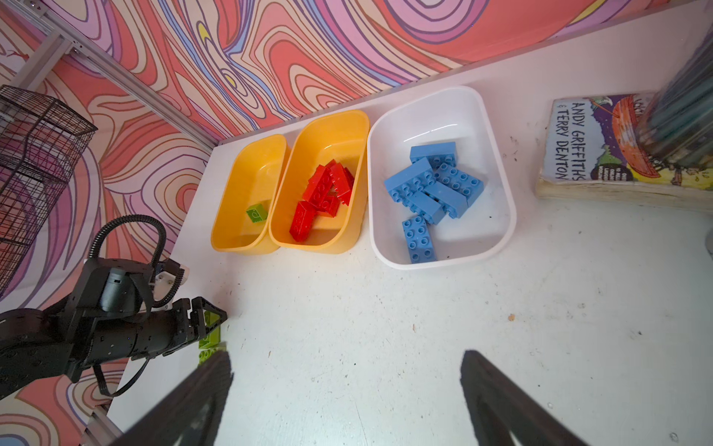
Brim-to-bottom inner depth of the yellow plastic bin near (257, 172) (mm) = 62
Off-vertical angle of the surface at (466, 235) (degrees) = 89
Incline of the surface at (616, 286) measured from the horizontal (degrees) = 0
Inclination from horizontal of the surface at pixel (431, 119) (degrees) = 80
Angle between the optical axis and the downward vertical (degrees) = 36
